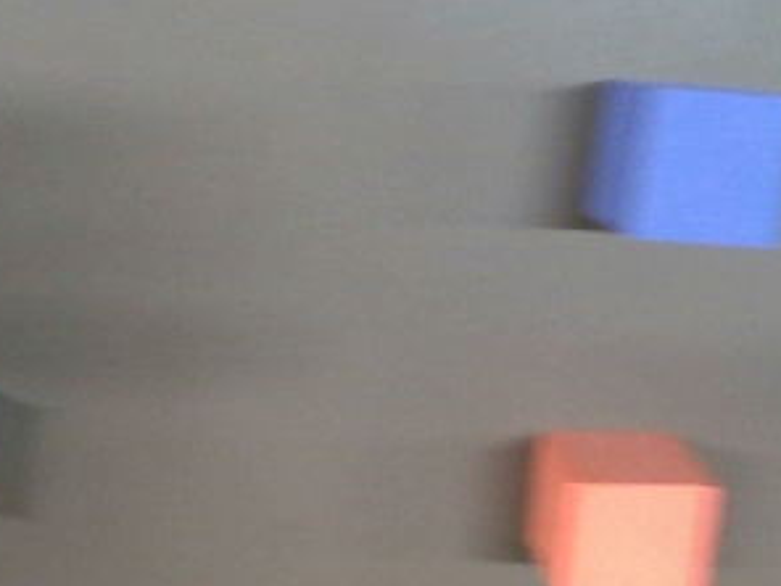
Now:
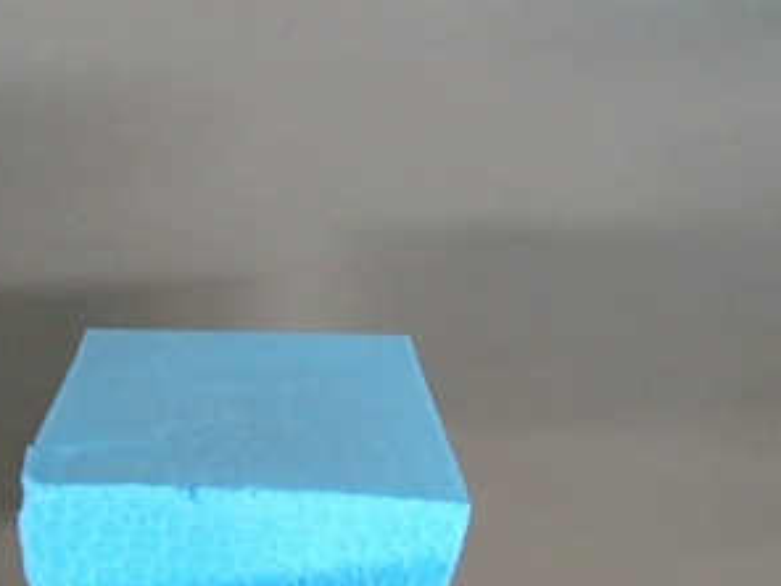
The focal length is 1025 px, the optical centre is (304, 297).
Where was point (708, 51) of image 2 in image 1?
[369, 226]
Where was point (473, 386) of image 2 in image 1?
[202, 410]
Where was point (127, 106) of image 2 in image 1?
[9, 197]
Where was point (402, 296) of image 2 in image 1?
[162, 343]
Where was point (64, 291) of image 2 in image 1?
out of view
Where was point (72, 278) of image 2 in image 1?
out of view
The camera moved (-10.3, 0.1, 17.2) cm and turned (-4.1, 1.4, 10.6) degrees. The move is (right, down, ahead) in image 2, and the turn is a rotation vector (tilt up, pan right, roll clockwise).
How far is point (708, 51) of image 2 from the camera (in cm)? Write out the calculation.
Same point in image 1: (369, 226)
Lens distortion: small
Corrected for the turn = (369, 226) rotated by (4.1, -1.4, -10.6) degrees = (323, 144)
Disparity in x = 323 - 708 = -385 px
Pixels from centre = 323 - 304 = 19 px
Depth = (focal length * move right - pixels from centre * move ahead) / disparity = (1025 * (-10.3) - 19 * 17.2) / (-385) = (-10557.5 - 326.8) / (-385) = -10884.3 / (-385) = 28.3 cm
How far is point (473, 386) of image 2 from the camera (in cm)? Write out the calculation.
Same point in image 1: (202, 410)
Lens distortion: small
Corrected for the turn = (202, 410) rotated by (4.1, -1.4, -10.6) degrees = (193, 356)
Disparity in x = 193 - 473 = -280 px
Pixels from centre = 193 - 304 = -111 px
Depth = (focal length * move right - pixels from centre * move ahead) / disparity = (1025 * (-10.3) - (-111) * 17.2) / (-280) = (-10557.5 - (-1909.2)) / (-280) = -8648.3 / (-280) = 30.9 cm
